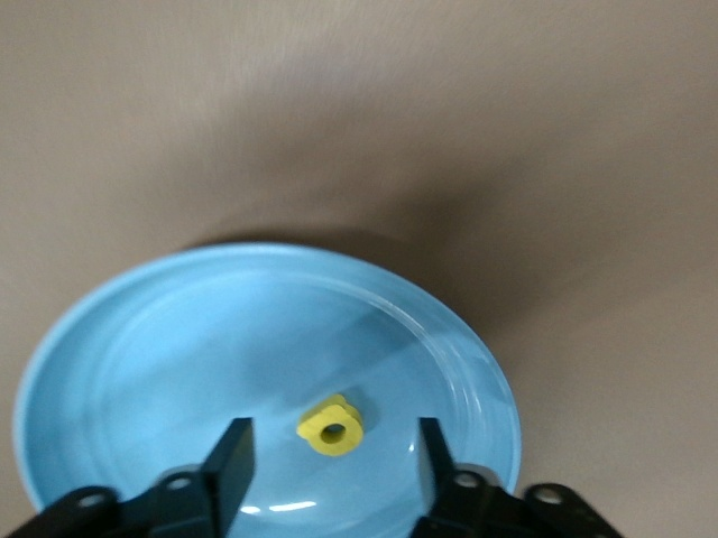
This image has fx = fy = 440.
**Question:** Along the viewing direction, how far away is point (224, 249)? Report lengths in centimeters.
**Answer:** 14.2cm, roughly.

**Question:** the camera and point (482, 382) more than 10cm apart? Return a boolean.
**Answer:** true

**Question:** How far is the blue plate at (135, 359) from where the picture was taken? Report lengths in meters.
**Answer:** Maybe 0.175m.

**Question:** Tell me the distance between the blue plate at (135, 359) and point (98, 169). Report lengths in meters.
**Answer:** 0.075m

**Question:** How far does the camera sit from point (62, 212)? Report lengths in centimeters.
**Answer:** Depth: 16.1cm.

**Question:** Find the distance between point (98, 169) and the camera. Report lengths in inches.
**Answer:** About 6.1in from the camera.

